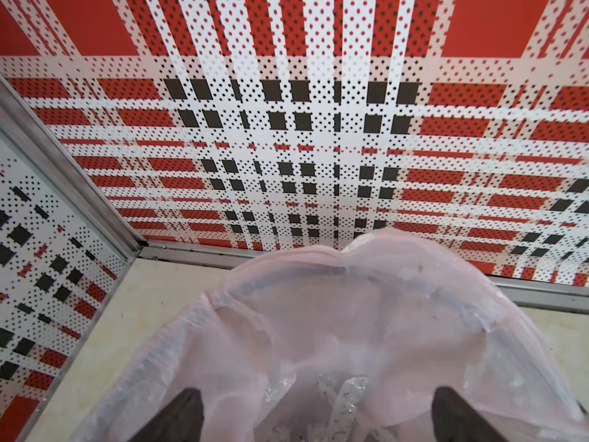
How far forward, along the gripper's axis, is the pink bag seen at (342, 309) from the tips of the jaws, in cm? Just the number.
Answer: 8.2
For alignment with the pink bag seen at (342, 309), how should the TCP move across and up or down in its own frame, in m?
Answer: right 0.018, then down 0.030
